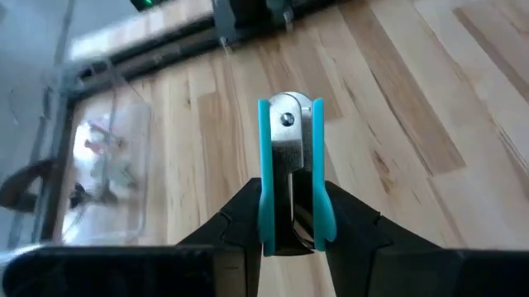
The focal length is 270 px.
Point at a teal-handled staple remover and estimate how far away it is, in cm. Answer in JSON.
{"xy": [296, 221], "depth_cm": 9.2}
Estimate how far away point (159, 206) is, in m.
0.36
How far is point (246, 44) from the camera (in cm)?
45.0
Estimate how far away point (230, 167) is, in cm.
35.7
